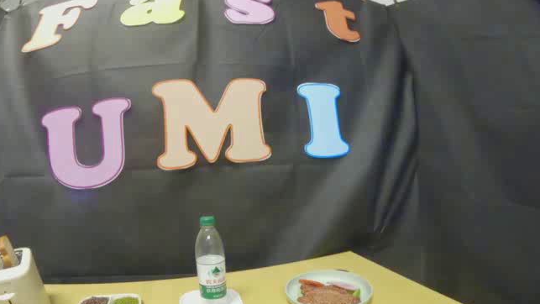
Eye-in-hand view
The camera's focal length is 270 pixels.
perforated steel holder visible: False
